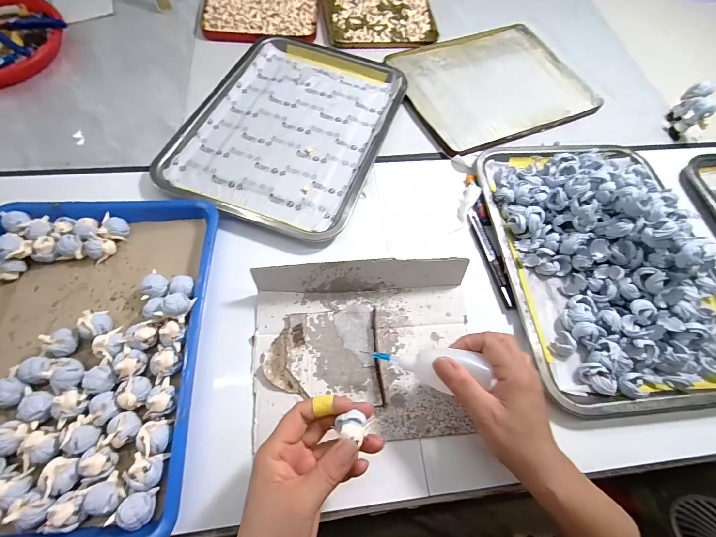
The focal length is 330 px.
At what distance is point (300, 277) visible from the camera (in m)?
0.34

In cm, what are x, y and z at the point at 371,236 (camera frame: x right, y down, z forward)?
(1.7, -3.9, 39.7)

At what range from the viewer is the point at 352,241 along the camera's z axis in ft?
1.27

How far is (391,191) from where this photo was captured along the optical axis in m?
0.44

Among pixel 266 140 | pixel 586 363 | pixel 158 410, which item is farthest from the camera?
pixel 266 140

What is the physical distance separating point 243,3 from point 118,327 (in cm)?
57.1

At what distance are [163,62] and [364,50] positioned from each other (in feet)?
1.06

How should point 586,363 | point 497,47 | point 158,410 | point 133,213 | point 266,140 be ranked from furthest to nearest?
point 497,47 → point 266,140 → point 133,213 → point 586,363 → point 158,410

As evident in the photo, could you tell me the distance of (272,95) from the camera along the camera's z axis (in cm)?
49.3

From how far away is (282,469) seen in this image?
230mm

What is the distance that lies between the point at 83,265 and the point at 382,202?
356 mm

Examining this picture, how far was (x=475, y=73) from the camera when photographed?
0.54 m

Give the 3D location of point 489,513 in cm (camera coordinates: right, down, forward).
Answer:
(14.3, 26.7, 35.7)

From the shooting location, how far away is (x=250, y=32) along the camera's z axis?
0.55 m

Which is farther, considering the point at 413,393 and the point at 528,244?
the point at 528,244

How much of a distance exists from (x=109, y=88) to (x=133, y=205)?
0.25 metres

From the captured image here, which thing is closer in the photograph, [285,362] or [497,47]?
[285,362]

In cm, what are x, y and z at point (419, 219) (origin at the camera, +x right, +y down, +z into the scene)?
(8.0, -6.3, 42.2)

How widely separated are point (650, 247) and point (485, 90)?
0.34m

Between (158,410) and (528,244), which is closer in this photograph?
(158,410)

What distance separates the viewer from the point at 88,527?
26.4 centimetres

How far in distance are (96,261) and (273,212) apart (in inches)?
7.92

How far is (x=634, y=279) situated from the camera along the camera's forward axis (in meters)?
0.35
